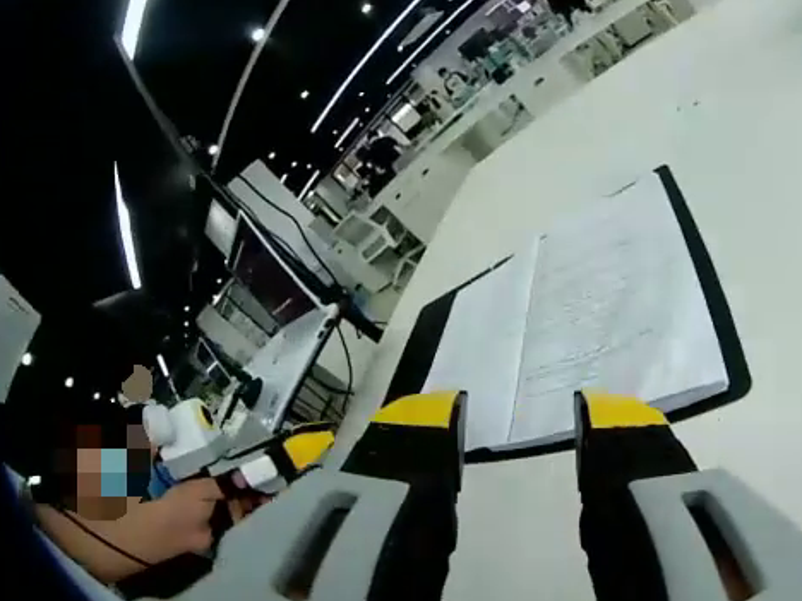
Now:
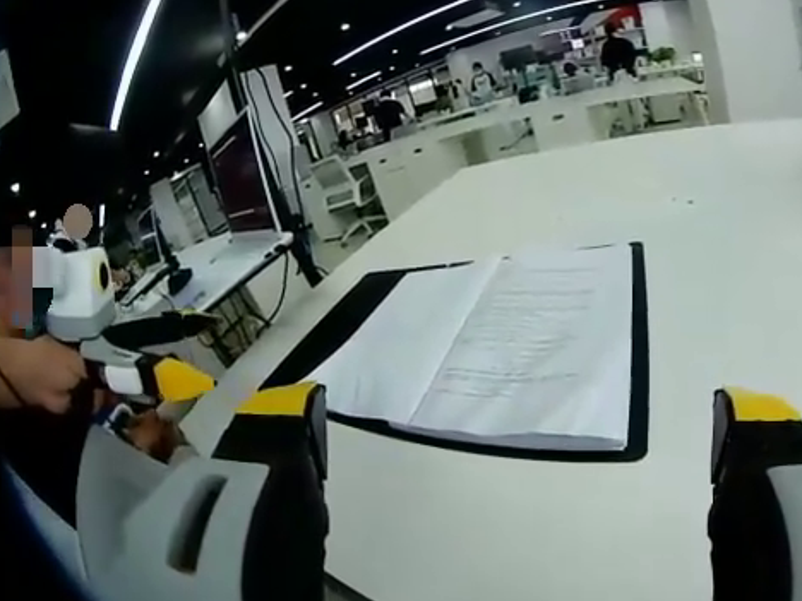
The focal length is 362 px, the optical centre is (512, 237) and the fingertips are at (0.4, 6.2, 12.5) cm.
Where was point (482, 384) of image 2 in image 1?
[565, 374]
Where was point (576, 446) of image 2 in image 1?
[679, 403]
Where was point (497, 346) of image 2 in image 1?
[566, 330]
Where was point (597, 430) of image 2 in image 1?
[694, 380]
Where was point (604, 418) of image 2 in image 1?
[697, 364]
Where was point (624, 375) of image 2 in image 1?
[701, 310]
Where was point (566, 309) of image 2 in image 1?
[618, 264]
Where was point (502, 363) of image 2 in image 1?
[577, 345]
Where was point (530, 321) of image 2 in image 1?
[588, 290]
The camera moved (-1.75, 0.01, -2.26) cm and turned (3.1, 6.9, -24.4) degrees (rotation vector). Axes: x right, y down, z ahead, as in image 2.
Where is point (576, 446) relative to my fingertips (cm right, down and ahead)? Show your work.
In image 1: (679, 403)
Lens distortion: too large to triangulate
Depth ≈ 23.2 cm
Right of the camera ≈ 4.7 cm
Down from the camera ≈ 15.4 cm
From the fingertips = (right, down, depth) - fingertips = (4.7, 15.4, 23.2) - (0.4, 6.2, 12.5) = (4.3, 9.2, 10.7) cm
Between the fingers? no
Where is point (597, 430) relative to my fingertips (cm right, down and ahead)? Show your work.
In image 1: (694, 380)
Lens distortion: too large to triangulate
Depth ≈ 22.9 cm
Right of the camera ≈ 6.0 cm
Down from the camera ≈ 13.9 cm
From the fingertips = (right, down, depth) - fingertips = (6.0, 13.9, 22.9) - (0.4, 6.2, 12.5) = (5.6, 7.7, 10.4) cm
Between the fingers? no
